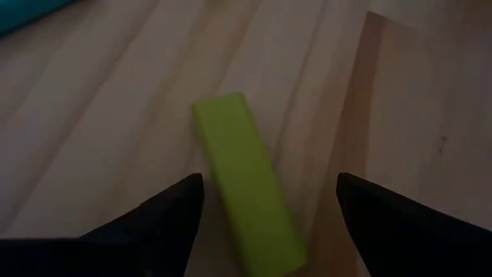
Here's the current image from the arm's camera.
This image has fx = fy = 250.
Along the gripper's own axes, the lime-green bar near column 245, row 183 is offset from the fingertips by 1.1 cm left, 0.9 cm up and 1.5 cm back.
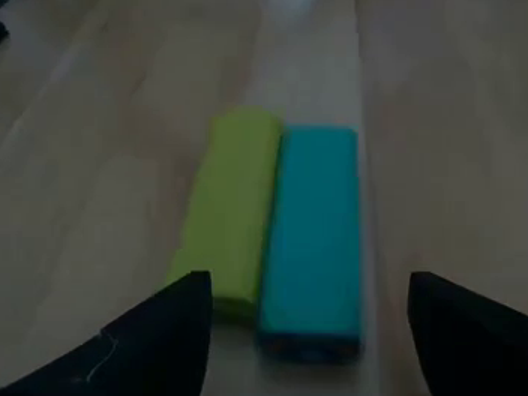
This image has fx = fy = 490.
Along the gripper's own axes, the lime yellow-green block near column 230, row 210 is offset from the fingertips by 2.1 cm left, 0.7 cm up and 3.3 cm forward.
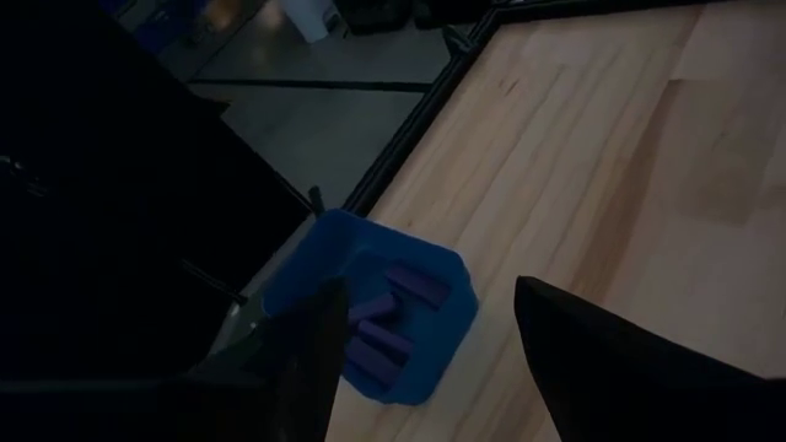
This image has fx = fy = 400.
Along the gripper's own axes, the blue bin near column 393, row 313 is offset from the fingertips by 1.3 cm left, 15.2 cm down and 22.9 cm forward.
